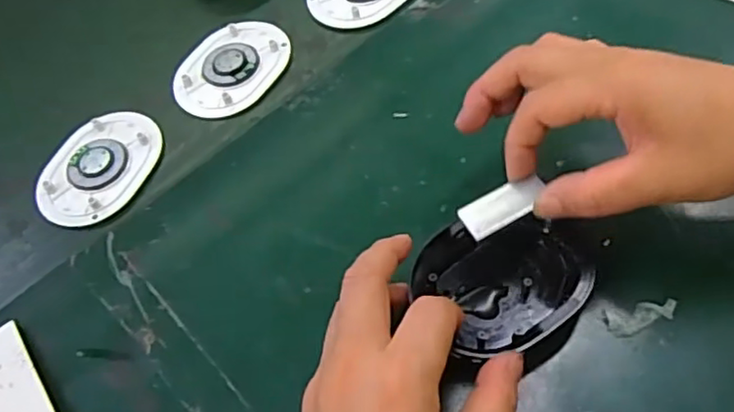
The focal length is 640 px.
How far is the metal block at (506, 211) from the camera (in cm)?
30.6
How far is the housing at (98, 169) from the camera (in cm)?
41.5
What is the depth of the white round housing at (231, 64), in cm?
45.2
